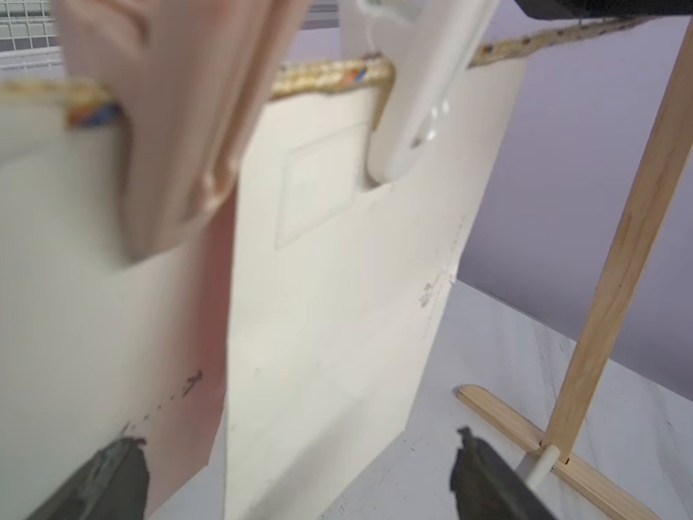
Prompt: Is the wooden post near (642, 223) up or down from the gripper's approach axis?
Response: It's down in the gripper's frame.

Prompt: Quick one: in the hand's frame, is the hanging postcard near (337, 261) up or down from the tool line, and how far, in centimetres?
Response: It's 3.6 centimetres up in the gripper's frame.

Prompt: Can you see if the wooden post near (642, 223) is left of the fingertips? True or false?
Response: false

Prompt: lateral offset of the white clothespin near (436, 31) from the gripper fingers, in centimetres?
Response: It's 1.9 centimetres to the right.

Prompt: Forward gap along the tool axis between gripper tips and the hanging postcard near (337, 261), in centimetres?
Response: 1.5 centimetres along the approach axis.

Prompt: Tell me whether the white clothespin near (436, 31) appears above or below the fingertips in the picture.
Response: In the picture, the white clothespin near (436, 31) is above the fingertips.

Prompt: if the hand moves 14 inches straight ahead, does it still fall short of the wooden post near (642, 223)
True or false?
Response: false

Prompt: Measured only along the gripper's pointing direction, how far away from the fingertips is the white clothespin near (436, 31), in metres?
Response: About 0.011 metres.

